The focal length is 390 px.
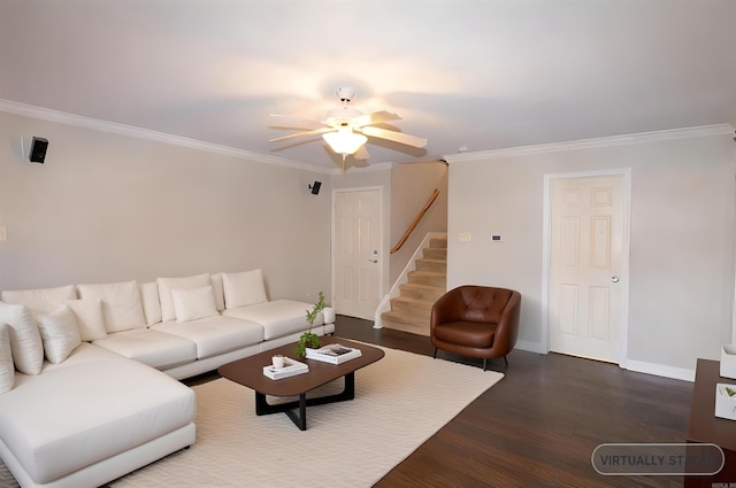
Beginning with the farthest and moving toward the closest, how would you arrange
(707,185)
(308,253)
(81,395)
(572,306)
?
(308,253)
(572,306)
(707,185)
(81,395)

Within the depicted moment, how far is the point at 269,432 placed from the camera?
2.77 meters

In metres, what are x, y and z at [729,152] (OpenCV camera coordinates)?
(3.33, -0.85, 3.61)

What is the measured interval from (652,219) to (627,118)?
1.16 m

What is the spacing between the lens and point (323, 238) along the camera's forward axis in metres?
6.38

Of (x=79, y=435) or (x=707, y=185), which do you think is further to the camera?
(x=707, y=185)

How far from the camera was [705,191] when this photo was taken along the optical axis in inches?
146

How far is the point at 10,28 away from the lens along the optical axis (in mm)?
2051

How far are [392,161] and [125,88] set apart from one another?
11.7ft

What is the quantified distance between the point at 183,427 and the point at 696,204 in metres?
4.74

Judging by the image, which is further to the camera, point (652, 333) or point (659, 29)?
point (652, 333)

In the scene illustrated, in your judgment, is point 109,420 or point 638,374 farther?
point 638,374

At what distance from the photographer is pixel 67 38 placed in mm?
2137

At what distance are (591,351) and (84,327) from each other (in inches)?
199

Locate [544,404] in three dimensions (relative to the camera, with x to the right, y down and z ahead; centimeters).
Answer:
(146, 133, 324)

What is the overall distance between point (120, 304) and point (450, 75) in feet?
11.5

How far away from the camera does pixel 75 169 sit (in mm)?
3654

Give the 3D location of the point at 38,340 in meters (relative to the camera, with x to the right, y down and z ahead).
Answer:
(-2.27, 0.67, 2.70)

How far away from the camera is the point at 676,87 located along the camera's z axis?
270 centimetres

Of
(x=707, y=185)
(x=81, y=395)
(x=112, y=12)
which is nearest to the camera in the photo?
(x=112, y=12)

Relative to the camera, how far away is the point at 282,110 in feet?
10.8

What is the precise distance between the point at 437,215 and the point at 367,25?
5.18 meters

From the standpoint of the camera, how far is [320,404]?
3.16m
